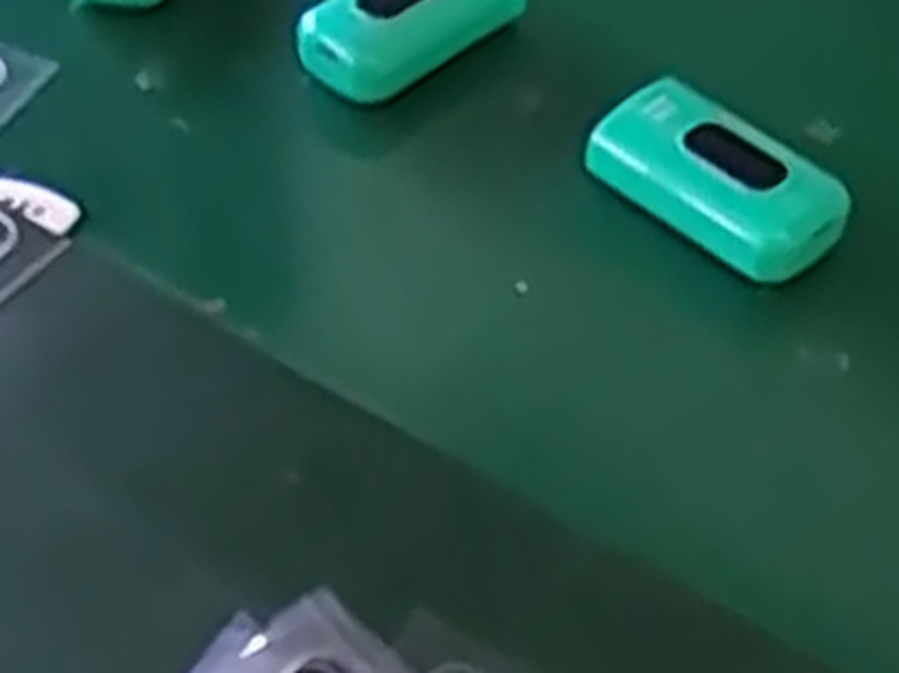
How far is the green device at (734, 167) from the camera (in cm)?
43.2
